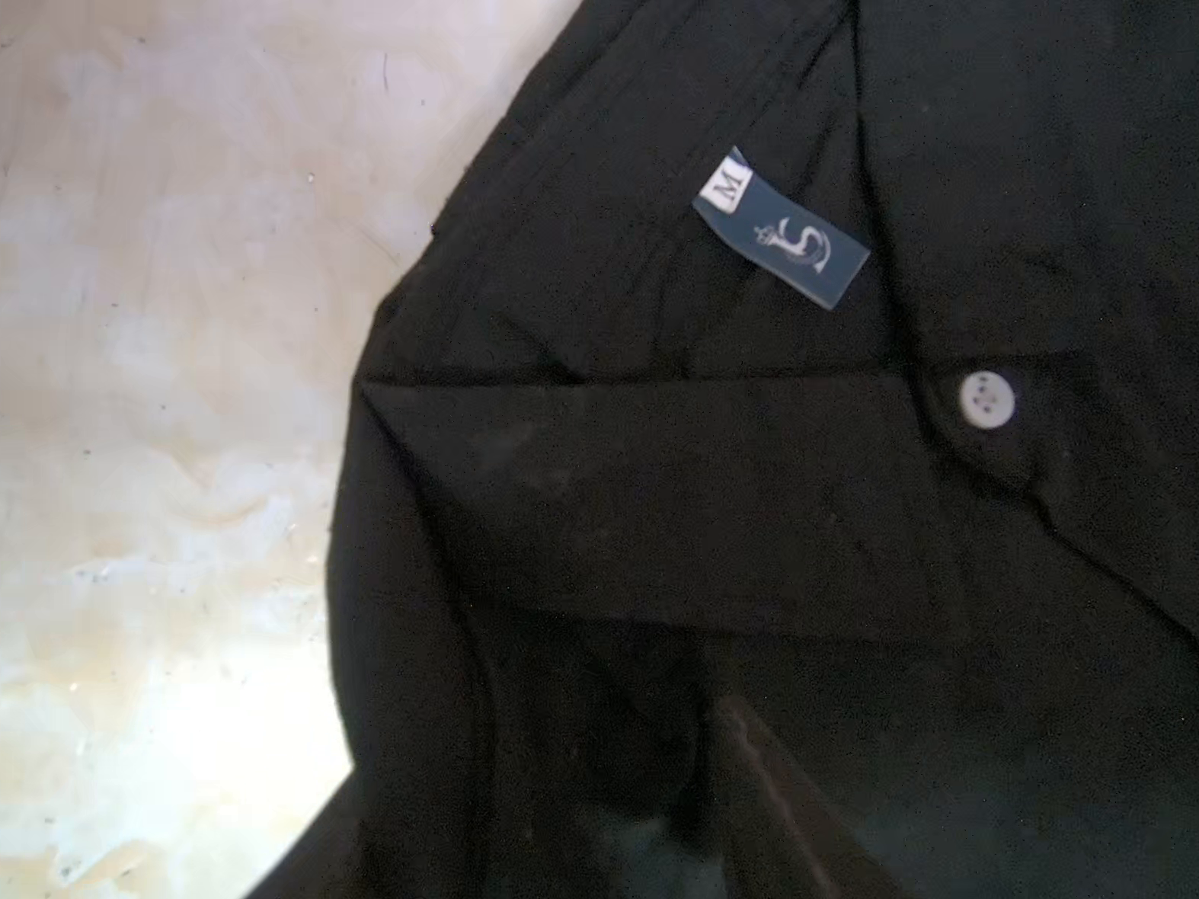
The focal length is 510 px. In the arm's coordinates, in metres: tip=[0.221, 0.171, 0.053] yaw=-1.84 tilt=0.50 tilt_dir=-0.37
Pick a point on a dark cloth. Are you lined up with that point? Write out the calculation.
Dark cloth: at (1082, 211)
Where the gripper would land: (559, 652)
Error right in the image ≈ 0.122 m
Error up in the image ≈ 0.105 m
Image right, in the arm's axes = (cos(yaw), sin(yaw)) = (cos(-1.84), sin(-1.84)) = (-0.266, -0.964)
Image up, in the arm's axes = (-sin(yaw), cos(yaw)) = (0.964, -0.266)
Move = error right × image right + error up × image up = 0.122 × (-0.266, -0.964) + 0.105 × (0.964, -0.266) = (0.069, -0.146) m
Goal = tip + move = (0.221, 0.171) + (0.069, -0.146) = (0.290, 0.025) m
Length of the move = √(0.069² + (-0.146)²) = 0.161 m
Lined up (within 0.02 m)? 0.161 ≥ 0.02, so no
